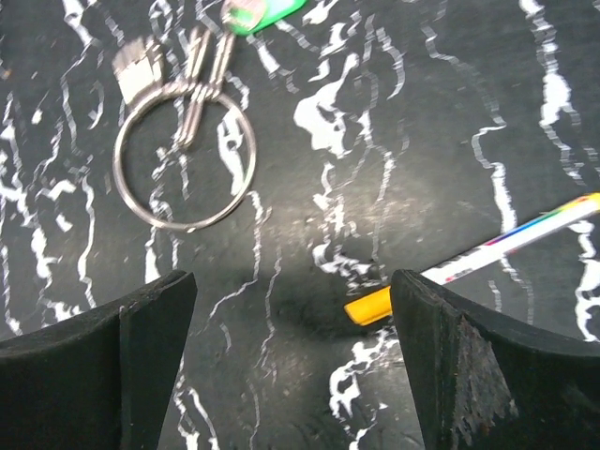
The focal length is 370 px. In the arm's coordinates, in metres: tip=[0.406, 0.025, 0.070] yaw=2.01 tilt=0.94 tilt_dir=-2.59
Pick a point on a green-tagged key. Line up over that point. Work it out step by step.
Green-tagged key: pixel (247, 16)
Spot straight below the gripper: (298, 264)
Error right in the image ≈ -0.030 m
Error up in the image ≈ 0.141 m
Image right, in the arm's axes = (cos(yaw), sin(yaw)) = (cos(2.01), sin(2.01)) = (-0.425, 0.905)
Image up, in the arm's axes = (-sin(yaw), cos(yaw)) = (-0.905, -0.425)
Move = error right · image right + error up · image up = -0.030 · (-0.425, 0.905) + 0.141 · (-0.905, -0.425) = (-0.115, -0.087) m
Goal = tip + move = (0.406, 0.025) + (-0.115, -0.087) = (0.291, -0.062) m
Distance to move = √((-0.115)² + (-0.087)²) = 0.144 m
Lined up to begin with (within 0.02 m)? 0.144 ≥ 0.02, so no
